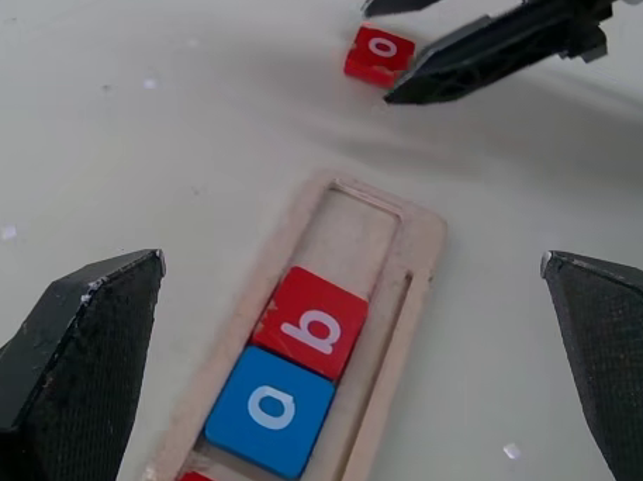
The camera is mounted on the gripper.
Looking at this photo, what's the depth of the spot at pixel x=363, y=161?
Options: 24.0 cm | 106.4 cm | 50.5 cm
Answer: 24.0 cm
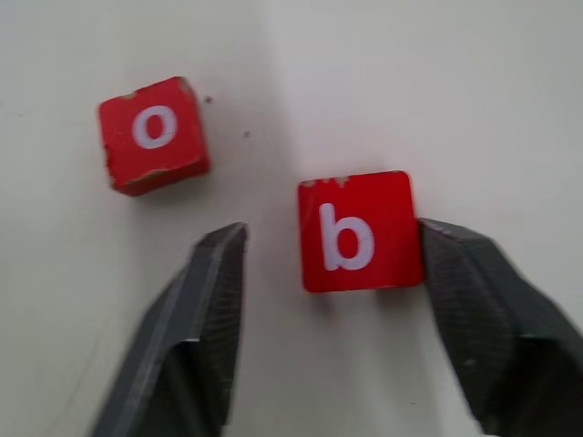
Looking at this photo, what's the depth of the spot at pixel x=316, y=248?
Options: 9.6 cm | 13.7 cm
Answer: 9.6 cm
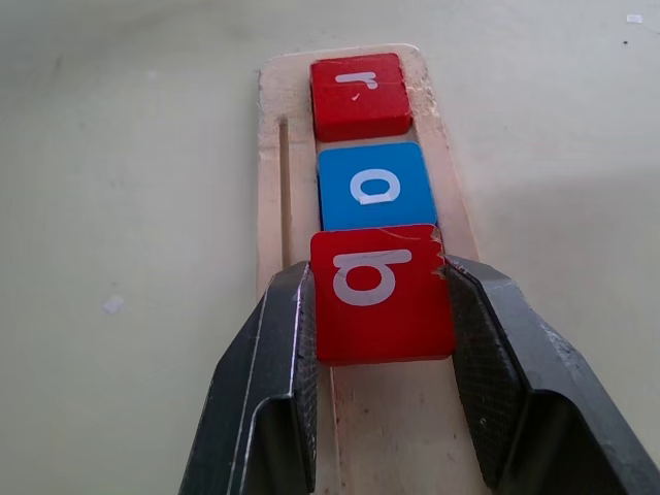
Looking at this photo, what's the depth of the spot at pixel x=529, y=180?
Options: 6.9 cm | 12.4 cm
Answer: 12.4 cm
